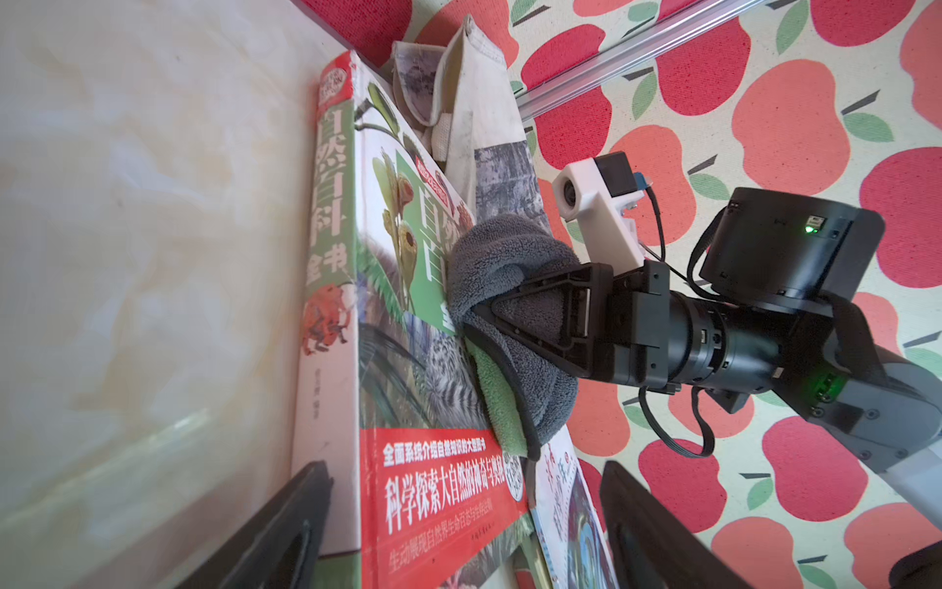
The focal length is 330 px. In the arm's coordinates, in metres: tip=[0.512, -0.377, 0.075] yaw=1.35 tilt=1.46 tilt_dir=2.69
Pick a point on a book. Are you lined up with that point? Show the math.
Book: at (427, 518)
Where the gripper would land if it went straight down: (389, 490)
Error right in the image ≈ 0.024 m
Error up in the image ≈ -0.001 m
Image right, in the arm's axes = (cos(yaw), sin(yaw)) = (cos(1.35), sin(1.35)) = (0.219, 0.976)
Image up, in the arm's axes = (-sin(yaw), cos(yaw)) = (-0.976, 0.219)
Move = error right × image right + error up × image up = 0.024 × (0.219, 0.976) + (-0.001) × (-0.976, 0.219) = (0.006, 0.023) m
Target = tip + move = (0.512, -0.377) + (0.006, 0.023) = (0.518, -0.354) m
Distance to move = √(0.006² + 0.023²) = 0.024 m
Lined up (within 0.02 m)? 0.024 ≥ 0.02, so no
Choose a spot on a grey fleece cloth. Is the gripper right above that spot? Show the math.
Grey fleece cloth: at (505, 252)
Where the gripper would land if it went straight down: (389, 490)
Error right in the image ≈ 0.022 m
Error up in the image ≈ 0.121 m
Image right, in the arm's axes = (cos(yaw), sin(yaw)) = (cos(1.35), sin(1.35)) = (0.219, 0.976)
Image up, in the arm's axes = (-sin(yaw), cos(yaw)) = (-0.976, 0.219)
Move = error right × image right + error up × image up = 0.022 × (0.219, 0.976) + 0.121 × (-0.976, 0.219) = (-0.113, 0.048) m
Target = tip + move = (0.512, -0.377) + (-0.113, 0.048) = (0.399, -0.329) m
Distance to move = √((-0.113)² + 0.048²) = 0.123 m
Lined up (within 0.02 m)? 0.123 ≥ 0.02, so no
